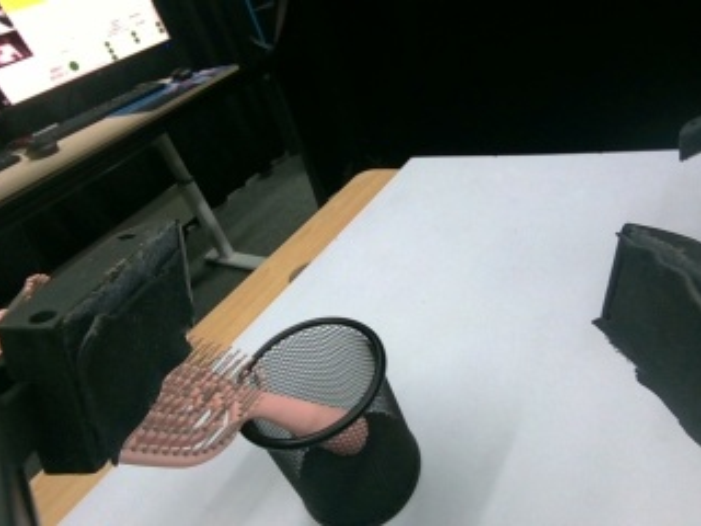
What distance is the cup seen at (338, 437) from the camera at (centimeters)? roughly 23.8 cm
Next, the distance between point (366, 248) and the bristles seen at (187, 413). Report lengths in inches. roughly 13.2 in
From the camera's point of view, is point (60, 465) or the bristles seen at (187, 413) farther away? the bristles seen at (187, 413)
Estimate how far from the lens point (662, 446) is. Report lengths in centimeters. roughly 26.7 cm
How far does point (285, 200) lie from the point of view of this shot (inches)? roughly 91.9 in
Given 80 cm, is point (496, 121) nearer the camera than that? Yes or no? no
